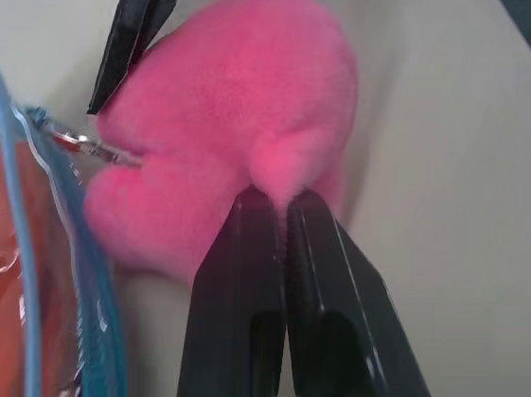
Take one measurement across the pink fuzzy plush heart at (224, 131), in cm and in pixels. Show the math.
Physical span ≈ 8.9 cm
Edge pixels: (86, 198), (357, 69)
Span in the image = √((357 − 86)² + (198 − 69)²) = 300 px
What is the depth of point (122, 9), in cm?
11.7
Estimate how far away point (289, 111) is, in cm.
8.8
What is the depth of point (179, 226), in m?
0.100
